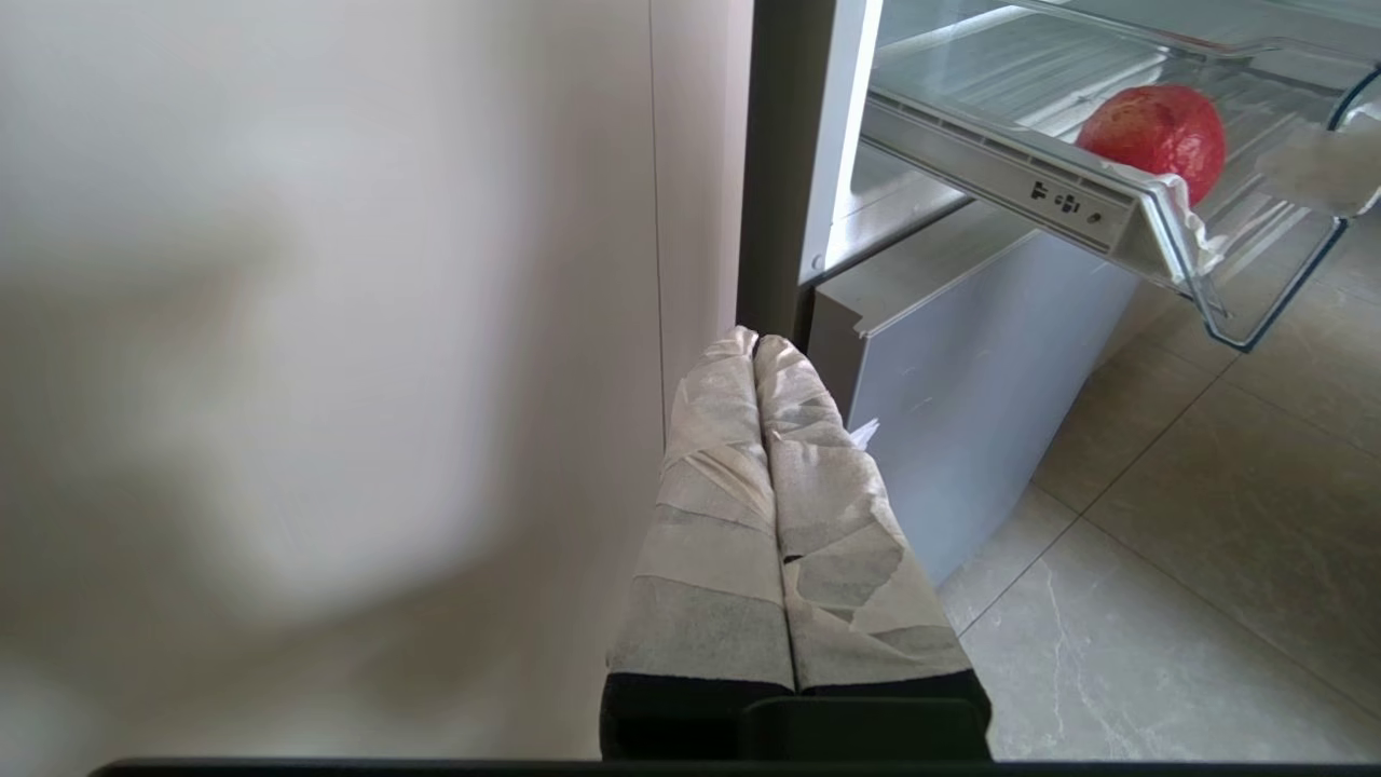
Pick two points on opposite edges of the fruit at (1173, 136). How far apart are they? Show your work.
Real size ≈ 7.5 cm
Edges: (1105, 102), (1223, 162)
Size in the image = √((1223 - 1105)² + (162 - 102)²) = 132 px
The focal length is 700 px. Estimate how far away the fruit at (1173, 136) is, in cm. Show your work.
Depth = focal length × real size / size in the image = 700 × 7.5 / 132 = 39.8 cm
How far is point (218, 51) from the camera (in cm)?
21.8
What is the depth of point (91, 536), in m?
0.278
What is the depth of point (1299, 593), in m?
1.197
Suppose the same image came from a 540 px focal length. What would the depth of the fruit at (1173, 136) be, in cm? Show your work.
Depth = focal length × real size / size in the image = 540 × 7.5 / 132 = 30.7 cm
